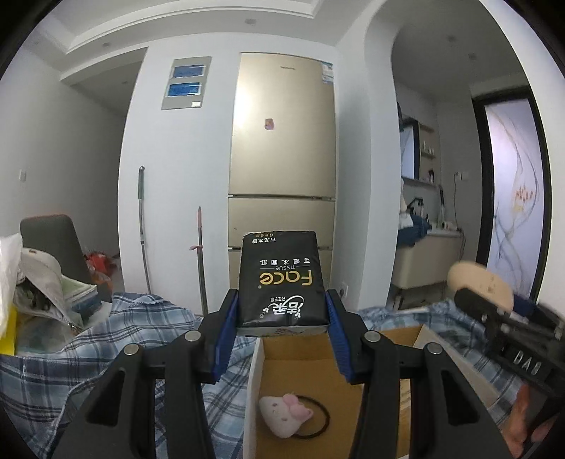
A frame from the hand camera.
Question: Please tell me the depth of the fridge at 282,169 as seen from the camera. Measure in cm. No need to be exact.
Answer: ~99 cm

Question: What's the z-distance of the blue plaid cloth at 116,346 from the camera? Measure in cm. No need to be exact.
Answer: ~19 cm

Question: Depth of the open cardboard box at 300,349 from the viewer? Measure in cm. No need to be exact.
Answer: ~25 cm

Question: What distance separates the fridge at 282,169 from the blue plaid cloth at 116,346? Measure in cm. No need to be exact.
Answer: ~95 cm

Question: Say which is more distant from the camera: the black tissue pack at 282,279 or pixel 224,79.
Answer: pixel 224,79

